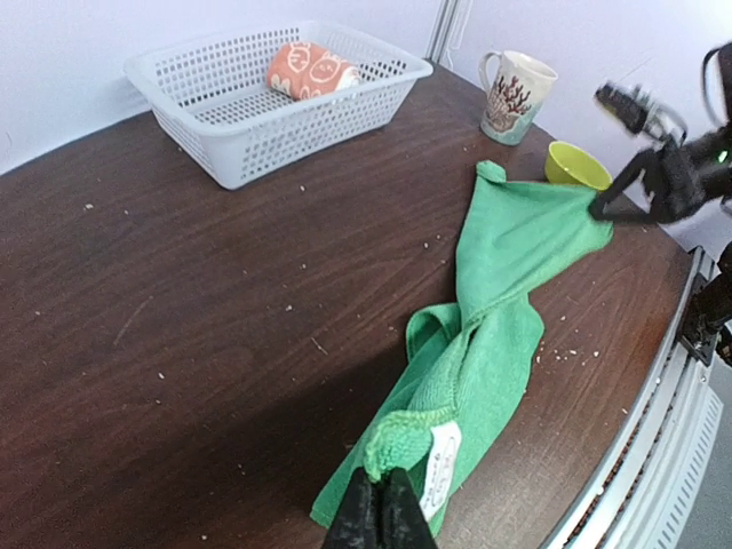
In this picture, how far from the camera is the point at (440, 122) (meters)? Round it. 0.58
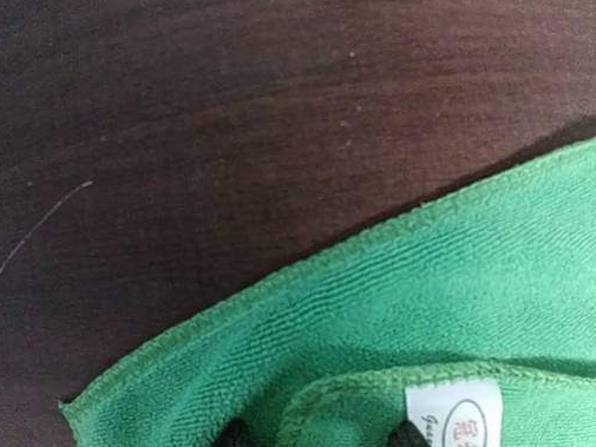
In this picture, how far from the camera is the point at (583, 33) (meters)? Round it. 0.10
